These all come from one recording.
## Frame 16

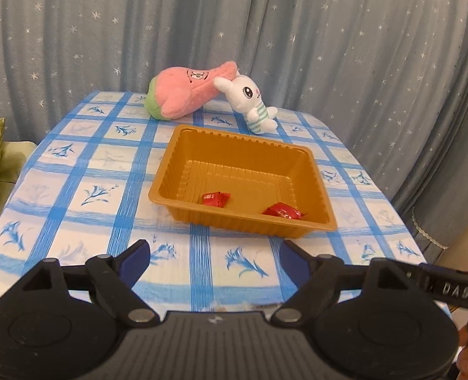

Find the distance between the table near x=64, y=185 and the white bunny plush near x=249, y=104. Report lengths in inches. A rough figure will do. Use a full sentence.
The vector from the table near x=64, y=185 to the white bunny plush near x=249, y=104 has a length of 17 inches.

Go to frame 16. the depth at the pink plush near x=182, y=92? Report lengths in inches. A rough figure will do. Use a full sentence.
The pink plush near x=182, y=92 is at a depth of 22 inches.

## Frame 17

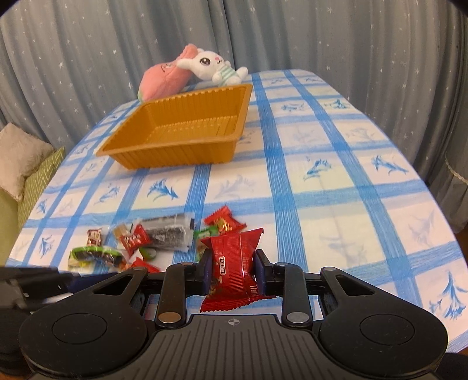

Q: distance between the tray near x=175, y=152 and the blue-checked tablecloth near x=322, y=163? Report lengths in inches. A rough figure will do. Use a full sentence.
The real-world distance between the tray near x=175, y=152 and the blue-checked tablecloth near x=322, y=163 is approximately 9 inches.

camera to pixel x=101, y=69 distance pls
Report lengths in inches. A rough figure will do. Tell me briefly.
The depth of pixel x=101, y=69 is 28 inches.

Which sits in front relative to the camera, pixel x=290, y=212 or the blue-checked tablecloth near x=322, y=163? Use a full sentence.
Of the blue-checked tablecloth near x=322, y=163 and pixel x=290, y=212, the one nearer the lens is pixel x=290, y=212.

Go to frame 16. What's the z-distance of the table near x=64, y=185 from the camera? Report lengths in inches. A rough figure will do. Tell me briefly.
The table near x=64, y=185 is at a depth of 15 inches.

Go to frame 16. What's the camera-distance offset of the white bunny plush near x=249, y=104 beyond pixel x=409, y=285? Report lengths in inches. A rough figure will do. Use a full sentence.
The distance from the camera to the white bunny plush near x=249, y=104 exceeds that to pixel x=409, y=285 by 20 inches.

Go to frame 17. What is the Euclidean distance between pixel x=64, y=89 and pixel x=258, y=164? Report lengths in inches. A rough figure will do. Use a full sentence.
Taking depth into account, pixel x=64, y=89 and pixel x=258, y=164 are 42 inches apart.

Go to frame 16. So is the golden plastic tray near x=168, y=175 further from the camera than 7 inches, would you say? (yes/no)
Yes

